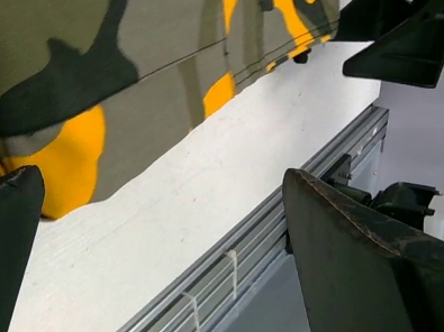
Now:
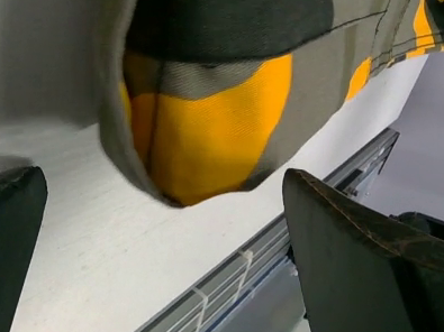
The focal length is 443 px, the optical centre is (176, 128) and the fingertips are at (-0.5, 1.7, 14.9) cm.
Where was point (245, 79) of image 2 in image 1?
[57, 134]
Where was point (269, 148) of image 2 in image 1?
[101, 171]
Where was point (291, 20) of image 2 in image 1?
[74, 94]
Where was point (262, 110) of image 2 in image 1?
[81, 149]
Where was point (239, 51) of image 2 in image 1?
[43, 121]
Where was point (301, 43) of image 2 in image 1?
[98, 100]
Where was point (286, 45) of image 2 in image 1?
[78, 108]
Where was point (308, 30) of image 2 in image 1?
[100, 92]
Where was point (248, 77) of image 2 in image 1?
[59, 133]
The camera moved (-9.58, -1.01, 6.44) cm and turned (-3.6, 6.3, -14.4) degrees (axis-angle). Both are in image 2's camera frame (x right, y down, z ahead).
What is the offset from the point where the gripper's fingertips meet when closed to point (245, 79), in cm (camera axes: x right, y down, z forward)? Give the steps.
Match in image 1: (57, 134)
Lens distortion: small
Without the rotation = (57, 134) rotated by (3.6, -6.3, 14.4) degrees = (9, 69)
Shift in x = 9 - 245 = -236 px
Pixels from centre = 9 - 176 = -167 px
Depth = (focal length * move right - pixels from centre * move ahead) / shift = (443 * (-9.58) - (-167) * 6.44) / (-236) = (-4243.94 - (-1075.48)) / (-236) = -3168.46 / (-236) = 13.4 cm
Right of the camera = (x - centre x) * depth / focal length = (245 - 176) * 13.4 / 443 = 2.1 cm
Down from the camera = (y - centre y) * depth / focal length = (79 - 128) * 13.4 / 443 = -1.5 cm
From the fingertips = (right, down, depth) - fingertips = (2.1, -1.5, 13.4) - (-0.5, 1.7, 14.9) = (2.6, -3.2, -1.5) cm
Would the fingertips close on that exact spot? no
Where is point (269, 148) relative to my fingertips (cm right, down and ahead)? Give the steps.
Match in image 1: (101, 171)
Lens distortion: small
Without the rotation = (101, 171) rotated by (3.6, -6.3, 14.4) degrees = (45, 117)
Shift in x = 45 - 269 = -224 px
Pixels from centre = 45 - 176 = -131 px
Depth = (focal length * move right - pixels from centre * move ahead) / shift = (443 * (-9.58) - (-131) * 6.44) / (-224) = (-4243.94 - (-843.64)) / (-224) = -3400.3 / (-224) = 15.2 cm
Right of the camera = (x - centre x) * depth / focal length = (269 - 176) * 15.2 / 443 = 3.2 cm
Down from the camera = (y - centre y) * depth / focal length = (148 - 128) * 15.2 / 443 = 0.7 cm
From the fingertips = (right, down, depth) - fingertips = (3.2, 0.7, 15.2) - (-0.5, 1.7, 14.9) = (3.7, -1.0, 0.3) cm
Would the fingertips close on that exact spot? maybe
